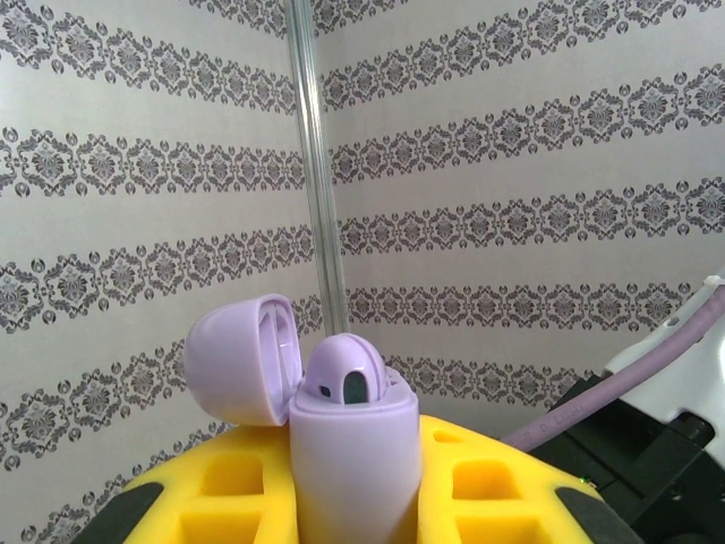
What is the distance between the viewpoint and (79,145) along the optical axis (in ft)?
1.65

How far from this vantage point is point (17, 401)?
44.5cm

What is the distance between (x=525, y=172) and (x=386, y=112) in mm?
257

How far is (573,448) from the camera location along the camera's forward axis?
0.596 feet

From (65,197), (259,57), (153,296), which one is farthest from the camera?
(259,57)

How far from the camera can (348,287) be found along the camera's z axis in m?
0.87

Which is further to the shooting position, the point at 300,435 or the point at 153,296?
the point at 153,296

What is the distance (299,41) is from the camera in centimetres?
80.6

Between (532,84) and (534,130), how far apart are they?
6.5cm

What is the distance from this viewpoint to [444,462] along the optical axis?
0.07m

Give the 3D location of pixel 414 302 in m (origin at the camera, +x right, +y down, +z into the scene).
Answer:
(0.106, 0.047, 0.804)

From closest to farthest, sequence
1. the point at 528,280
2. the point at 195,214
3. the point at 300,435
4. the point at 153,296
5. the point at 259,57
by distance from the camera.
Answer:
1. the point at 300,435
2. the point at 153,296
3. the point at 195,214
4. the point at 528,280
5. the point at 259,57

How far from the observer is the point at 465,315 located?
758mm

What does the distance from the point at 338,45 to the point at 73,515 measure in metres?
0.79

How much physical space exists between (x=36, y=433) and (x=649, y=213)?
779mm

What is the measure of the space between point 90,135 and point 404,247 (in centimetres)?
50.0

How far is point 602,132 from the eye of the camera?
0.60 m

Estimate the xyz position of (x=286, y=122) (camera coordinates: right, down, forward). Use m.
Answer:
(-0.124, -0.276, 0.804)

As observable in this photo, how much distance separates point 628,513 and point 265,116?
74.7cm

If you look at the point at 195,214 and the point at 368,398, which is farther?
the point at 195,214

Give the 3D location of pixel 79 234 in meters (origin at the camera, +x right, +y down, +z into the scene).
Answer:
(-0.312, -0.047, 0.502)

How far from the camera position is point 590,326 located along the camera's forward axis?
2.153 feet
